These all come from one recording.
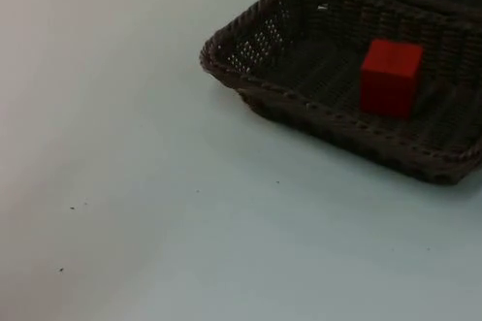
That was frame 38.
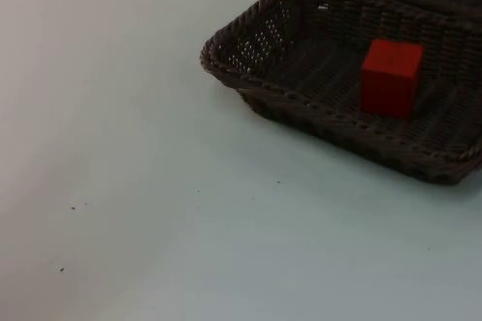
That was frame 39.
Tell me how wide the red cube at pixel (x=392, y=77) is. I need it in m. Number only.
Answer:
0.052
